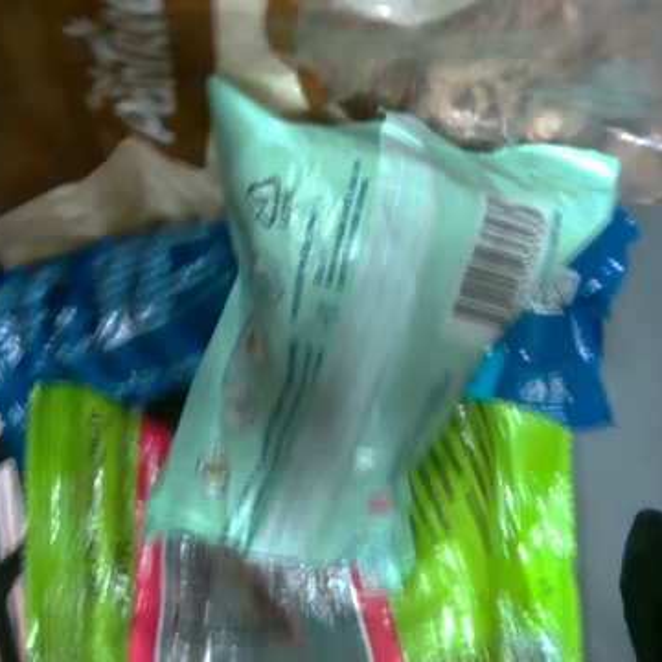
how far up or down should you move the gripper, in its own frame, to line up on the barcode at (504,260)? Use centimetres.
up 3.2cm
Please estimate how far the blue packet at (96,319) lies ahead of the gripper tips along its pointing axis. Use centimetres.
7.5cm
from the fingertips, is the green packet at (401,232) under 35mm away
no
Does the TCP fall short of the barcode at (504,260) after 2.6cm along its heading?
yes
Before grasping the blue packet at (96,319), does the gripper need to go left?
yes
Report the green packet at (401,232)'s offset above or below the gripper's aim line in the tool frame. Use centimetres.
up 3.9cm
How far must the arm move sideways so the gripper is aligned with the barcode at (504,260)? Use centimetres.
right 4.2cm
